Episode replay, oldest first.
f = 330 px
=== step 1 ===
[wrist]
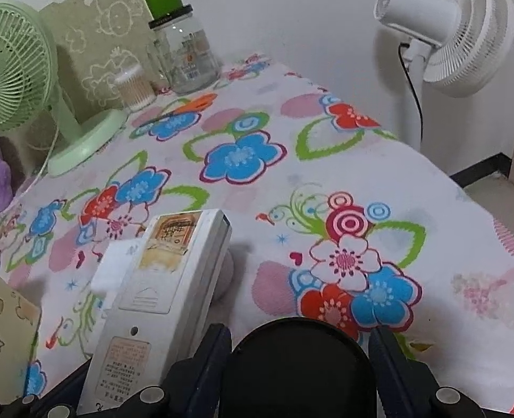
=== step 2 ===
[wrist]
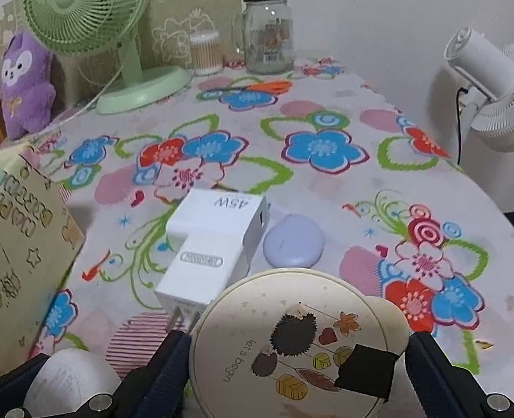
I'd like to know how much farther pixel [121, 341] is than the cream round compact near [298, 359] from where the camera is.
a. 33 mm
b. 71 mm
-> b. 71 mm
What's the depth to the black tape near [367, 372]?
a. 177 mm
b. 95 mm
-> b. 95 mm
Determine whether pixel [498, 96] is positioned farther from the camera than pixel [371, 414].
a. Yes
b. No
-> a. Yes
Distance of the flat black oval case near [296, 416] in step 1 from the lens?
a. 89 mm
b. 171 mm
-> a. 89 mm
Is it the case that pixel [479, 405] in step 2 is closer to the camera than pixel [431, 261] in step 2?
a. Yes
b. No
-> a. Yes
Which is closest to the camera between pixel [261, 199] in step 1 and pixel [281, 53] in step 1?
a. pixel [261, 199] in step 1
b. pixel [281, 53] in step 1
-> a. pixel [261, 199] in step 1
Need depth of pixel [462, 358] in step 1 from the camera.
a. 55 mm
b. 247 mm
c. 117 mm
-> c. 117 mm
